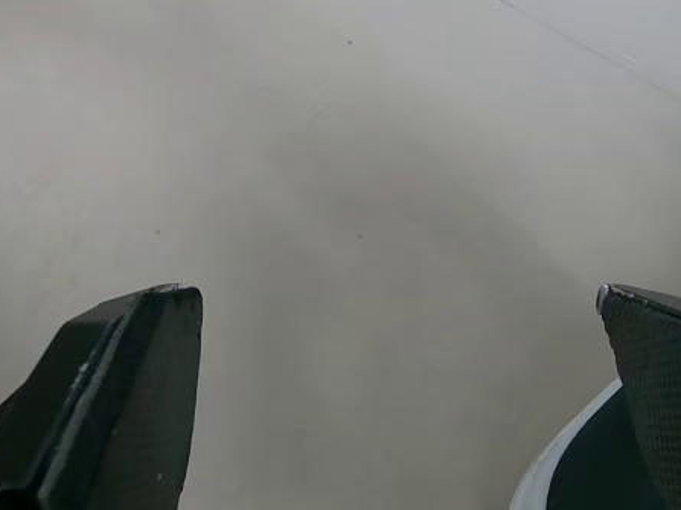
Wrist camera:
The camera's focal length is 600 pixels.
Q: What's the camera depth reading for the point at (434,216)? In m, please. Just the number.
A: 0.223
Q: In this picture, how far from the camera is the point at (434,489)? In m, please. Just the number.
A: 0.151
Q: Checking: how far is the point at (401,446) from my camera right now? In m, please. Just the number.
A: 0.158
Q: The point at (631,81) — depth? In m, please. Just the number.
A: 0.290
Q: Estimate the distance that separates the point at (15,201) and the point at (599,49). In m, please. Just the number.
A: 0.283
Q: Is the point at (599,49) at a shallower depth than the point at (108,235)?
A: no
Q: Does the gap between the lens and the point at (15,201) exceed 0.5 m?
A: no
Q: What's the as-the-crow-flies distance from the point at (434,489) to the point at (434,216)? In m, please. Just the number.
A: 0.104
